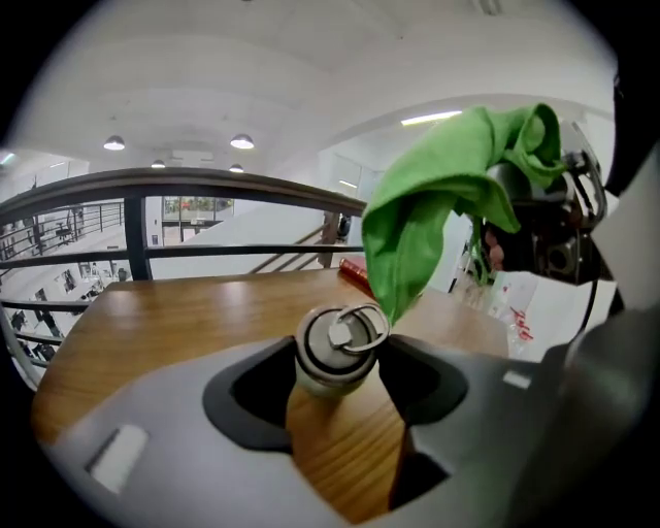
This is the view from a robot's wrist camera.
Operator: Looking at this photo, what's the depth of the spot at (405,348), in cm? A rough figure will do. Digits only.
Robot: 7
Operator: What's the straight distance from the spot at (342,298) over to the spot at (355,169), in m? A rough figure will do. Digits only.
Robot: 3.97
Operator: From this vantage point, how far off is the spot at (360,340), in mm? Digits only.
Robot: 82
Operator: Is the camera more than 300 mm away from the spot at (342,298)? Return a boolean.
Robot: True
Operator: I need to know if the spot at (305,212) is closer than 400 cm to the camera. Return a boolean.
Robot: True
